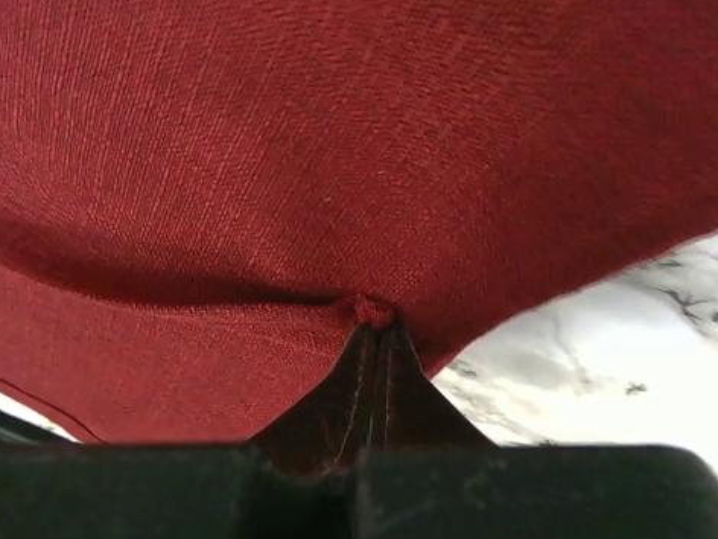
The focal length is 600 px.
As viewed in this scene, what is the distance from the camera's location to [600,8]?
0.288ft

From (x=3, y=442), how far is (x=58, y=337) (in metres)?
0.114

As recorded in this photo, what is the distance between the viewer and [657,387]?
0.137 m

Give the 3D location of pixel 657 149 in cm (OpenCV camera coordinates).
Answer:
(5.2, -2.1, 9.9)

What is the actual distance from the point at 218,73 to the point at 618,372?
0.362ft

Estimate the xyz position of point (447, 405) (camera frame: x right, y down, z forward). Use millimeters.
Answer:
(14, 21, 93)

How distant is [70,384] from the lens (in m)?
0.224

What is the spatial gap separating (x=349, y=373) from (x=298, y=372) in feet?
0.187

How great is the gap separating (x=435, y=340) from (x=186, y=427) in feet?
0.366

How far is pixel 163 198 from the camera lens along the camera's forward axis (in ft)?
0.464

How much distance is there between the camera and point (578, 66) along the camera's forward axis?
0.307 ft

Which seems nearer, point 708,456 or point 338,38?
point 338,38

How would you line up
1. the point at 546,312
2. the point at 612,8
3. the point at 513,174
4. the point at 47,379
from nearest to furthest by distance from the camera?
the point at 612,8
the point at 513,174
the point at 546,312
the point at 47,379

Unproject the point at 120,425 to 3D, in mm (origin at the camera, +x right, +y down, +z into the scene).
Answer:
(-89, 58, 231)

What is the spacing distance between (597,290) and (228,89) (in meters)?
0.085

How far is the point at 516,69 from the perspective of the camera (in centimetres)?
9.7

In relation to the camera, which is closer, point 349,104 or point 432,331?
point 349,104

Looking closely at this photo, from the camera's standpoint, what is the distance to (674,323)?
123 millimetres

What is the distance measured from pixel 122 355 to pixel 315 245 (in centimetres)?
9.7

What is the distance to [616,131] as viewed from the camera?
0.099 metres

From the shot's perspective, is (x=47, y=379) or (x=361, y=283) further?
(x=47, y=379)

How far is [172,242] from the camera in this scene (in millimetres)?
151

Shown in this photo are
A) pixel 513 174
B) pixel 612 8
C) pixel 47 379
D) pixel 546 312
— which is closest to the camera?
pixel 612 8
